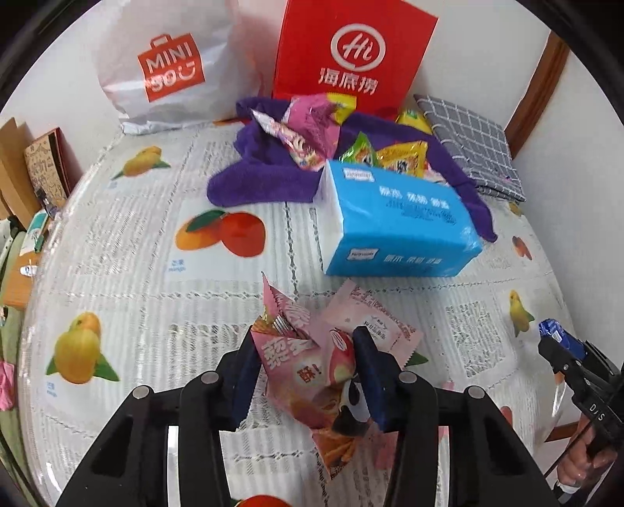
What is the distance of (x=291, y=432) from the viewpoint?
132 millimetres

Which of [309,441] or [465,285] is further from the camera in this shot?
[465,285]

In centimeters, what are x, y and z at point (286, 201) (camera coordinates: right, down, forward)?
(-2.2, -7.1, 23.6)

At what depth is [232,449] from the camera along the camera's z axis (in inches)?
4.67

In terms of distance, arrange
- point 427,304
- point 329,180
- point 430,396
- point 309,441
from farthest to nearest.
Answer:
point 427,304 → point 329,180 → point 309,441 → point 430,396

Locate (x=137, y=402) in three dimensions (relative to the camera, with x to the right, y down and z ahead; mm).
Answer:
(-57, 44, 56)

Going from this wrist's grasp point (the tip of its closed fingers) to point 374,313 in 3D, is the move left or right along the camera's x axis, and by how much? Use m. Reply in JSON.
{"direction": "right", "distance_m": 0.050}

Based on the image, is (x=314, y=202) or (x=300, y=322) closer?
(x=300, y=322)

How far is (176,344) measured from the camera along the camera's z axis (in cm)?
14.7

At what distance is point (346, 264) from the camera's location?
0.19 meters

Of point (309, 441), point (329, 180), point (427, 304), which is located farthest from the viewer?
point (427, 304)

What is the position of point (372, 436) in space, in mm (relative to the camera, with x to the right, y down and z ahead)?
(46, 119, 138)

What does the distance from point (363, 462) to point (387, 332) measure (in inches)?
3.95

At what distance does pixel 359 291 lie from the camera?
19.1 centimetres

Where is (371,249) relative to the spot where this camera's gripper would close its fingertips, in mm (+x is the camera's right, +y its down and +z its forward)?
(47, -51, 43)

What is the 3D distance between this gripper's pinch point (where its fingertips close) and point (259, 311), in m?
0.06

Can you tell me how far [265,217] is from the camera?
221 mm

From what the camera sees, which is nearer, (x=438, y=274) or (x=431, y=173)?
(x=438, y=274)

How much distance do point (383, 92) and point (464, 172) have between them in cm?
19.8

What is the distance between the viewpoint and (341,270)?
19.5 centimetres

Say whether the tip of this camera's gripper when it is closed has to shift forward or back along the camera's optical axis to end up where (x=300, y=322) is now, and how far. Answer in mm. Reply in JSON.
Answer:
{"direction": "back", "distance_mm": 31}

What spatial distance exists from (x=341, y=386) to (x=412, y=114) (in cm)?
49.1

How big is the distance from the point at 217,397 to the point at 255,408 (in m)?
0.08

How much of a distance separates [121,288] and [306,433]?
182mm

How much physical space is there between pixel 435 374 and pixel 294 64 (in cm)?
42.6

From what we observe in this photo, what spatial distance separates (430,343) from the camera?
187 mm

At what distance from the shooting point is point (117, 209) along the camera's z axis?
0.19 m
